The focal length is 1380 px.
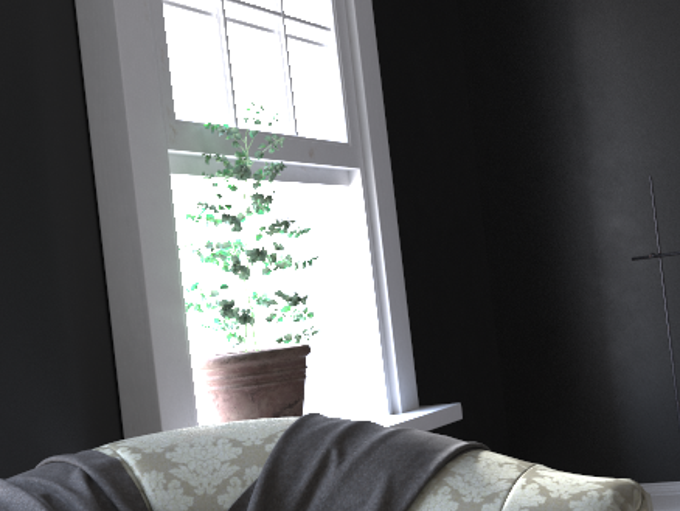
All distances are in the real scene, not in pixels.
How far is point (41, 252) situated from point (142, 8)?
833 mm

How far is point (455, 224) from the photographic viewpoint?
6.67 m

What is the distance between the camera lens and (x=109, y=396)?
13.3 ft

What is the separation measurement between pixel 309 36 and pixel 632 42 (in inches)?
81.1

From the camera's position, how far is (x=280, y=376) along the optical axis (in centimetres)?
434

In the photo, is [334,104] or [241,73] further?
[334,104]

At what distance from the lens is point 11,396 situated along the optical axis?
12.1 feet

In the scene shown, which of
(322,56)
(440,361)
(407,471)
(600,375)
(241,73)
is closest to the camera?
(407,471)

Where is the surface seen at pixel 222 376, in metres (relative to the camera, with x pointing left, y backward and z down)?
(0.36, -4.34, 0.38)

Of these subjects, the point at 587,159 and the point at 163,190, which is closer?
the point at 163,190

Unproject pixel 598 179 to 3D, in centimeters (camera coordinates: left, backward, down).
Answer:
(-128, -674, -38)

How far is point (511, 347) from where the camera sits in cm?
695

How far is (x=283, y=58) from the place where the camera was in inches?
200

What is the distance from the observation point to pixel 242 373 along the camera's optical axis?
4314mm

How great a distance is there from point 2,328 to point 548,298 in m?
3.71

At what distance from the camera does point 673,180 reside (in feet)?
21.6

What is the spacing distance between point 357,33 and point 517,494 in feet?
10.4

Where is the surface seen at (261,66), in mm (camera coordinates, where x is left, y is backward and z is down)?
(274, -4935, -671)

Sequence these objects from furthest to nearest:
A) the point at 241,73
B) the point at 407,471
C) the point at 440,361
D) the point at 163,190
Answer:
the point at 440,361 > the point at 241,73 > the point at 163,190 > the point at 407,471

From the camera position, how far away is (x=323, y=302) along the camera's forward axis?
5.69 metres

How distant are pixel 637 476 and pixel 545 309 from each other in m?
0.94

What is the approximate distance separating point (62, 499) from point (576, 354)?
14.4 ft

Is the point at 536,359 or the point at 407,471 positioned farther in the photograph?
the point at 536,359
